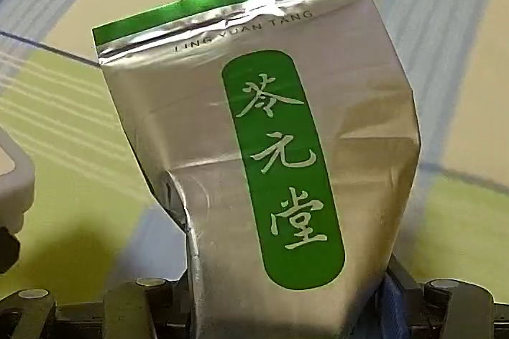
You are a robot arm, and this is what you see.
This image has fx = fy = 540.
If you measured straight from the silver foil bag near (264, 103) to the green label near (292, 200) with a ruler, what would you get?
Options: 0.01 m | 0.02 m
0.02 m
Need depth of the silver foil bag near (264, 103) from the camera.
Options: 0.12 m | 0.07 m
0.12 m
